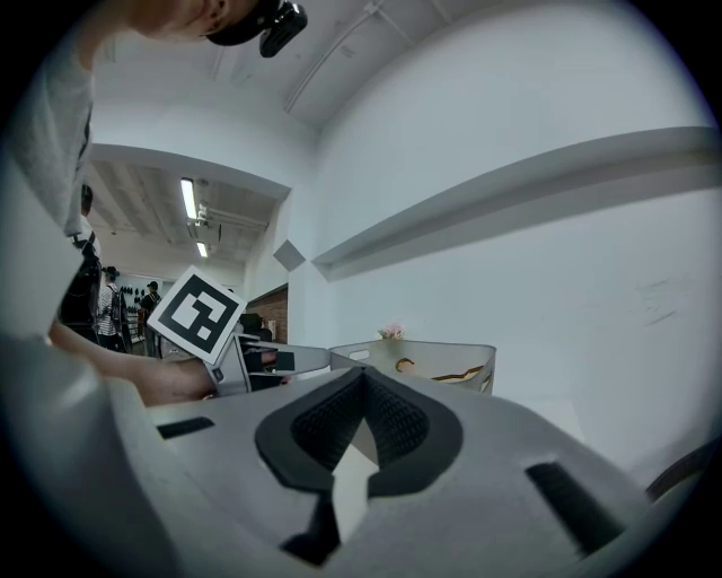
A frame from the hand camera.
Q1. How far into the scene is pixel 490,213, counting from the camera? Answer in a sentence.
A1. From the look of it, pixel 490,213 is 0.515 meters from the camera.

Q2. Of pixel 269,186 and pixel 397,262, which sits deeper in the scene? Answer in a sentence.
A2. Between pixel 269,186 and pixel 397,262, the greater distance from the camera belongs to pixel 269,186.

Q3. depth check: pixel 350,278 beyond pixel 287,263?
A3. No

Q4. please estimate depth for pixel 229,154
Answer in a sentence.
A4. From the look of it, pixel 229,154 is 0.922 meters from the camera.

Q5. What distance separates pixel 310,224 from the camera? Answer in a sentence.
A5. Pixel 310,224 sits 1.237 meters from the camera.

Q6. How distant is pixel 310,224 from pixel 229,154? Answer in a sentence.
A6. The estimated distance from pixel 310,224 to pixel 229,154 is 0.903 meters.

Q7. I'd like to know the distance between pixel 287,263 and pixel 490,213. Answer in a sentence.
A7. The real-world distance between pixel 287,263 and pixel 490,213 is approximately 1.405 meters.

